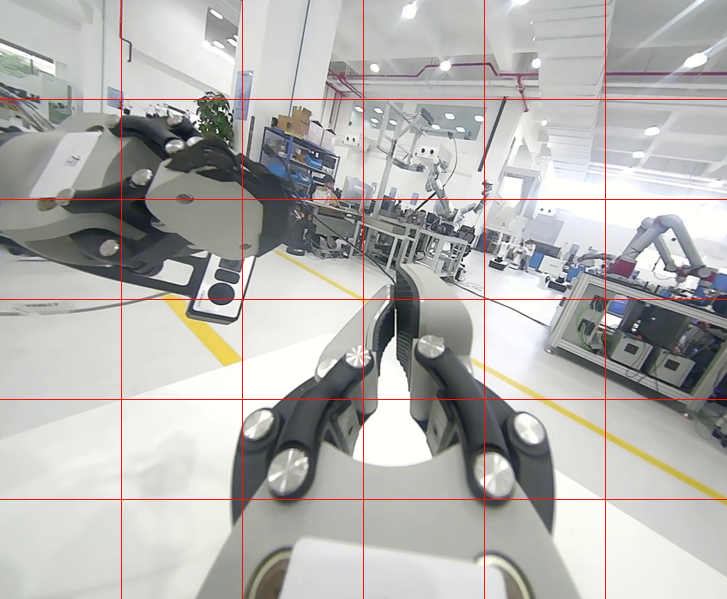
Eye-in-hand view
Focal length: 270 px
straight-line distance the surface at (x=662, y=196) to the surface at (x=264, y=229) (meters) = 7.2
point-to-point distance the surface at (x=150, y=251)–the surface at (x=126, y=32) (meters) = 7.4
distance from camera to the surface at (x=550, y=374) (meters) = 2.1
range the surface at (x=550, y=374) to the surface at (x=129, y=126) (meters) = 2.7
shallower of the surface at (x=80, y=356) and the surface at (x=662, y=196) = surface at (x=80, y=356)
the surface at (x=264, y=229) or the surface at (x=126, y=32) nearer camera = surface at (x=264, y=229)
